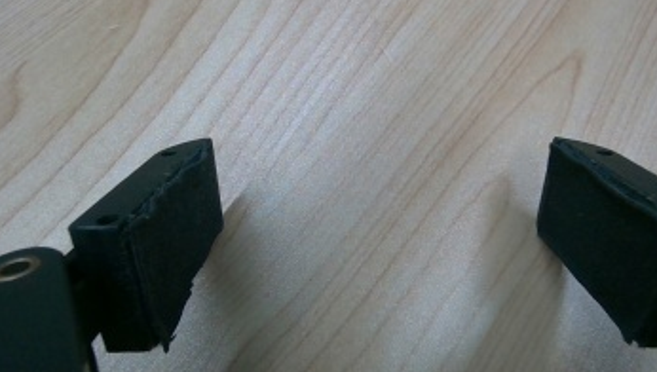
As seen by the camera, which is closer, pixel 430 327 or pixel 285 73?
pixel 430 327

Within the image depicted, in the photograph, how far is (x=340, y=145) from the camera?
11.2 cm

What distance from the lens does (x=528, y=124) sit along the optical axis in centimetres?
11.3

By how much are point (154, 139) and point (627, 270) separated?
0.111 m

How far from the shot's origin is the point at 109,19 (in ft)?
0.434

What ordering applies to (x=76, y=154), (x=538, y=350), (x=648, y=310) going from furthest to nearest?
(x=76, y=154)
(x=538, y=350)
(x=648, y=310)

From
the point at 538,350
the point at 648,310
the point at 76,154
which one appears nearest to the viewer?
the point at 648,310

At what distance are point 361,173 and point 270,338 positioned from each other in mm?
46

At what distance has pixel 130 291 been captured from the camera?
0.066 metres

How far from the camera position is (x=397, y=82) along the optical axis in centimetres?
11.9

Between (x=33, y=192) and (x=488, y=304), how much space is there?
0.387 ft

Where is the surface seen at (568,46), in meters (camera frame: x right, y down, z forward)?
(0.075, -0.043, 0.122)

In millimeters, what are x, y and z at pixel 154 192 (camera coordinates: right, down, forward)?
(-30, 1, 72)

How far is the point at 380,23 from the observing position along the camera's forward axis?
0.419 ft

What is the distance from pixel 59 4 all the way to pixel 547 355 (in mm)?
173

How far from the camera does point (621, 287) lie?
6.4cm

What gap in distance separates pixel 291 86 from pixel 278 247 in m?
0.048

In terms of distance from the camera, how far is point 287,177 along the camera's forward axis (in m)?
0.110

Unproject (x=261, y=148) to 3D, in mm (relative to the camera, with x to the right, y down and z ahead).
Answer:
(-18, -10, 113)

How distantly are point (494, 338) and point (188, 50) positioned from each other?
0.116 meters

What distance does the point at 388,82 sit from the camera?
0.119 m

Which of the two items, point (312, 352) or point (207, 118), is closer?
point (312, 352)

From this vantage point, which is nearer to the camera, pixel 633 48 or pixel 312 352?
pixel 312 352
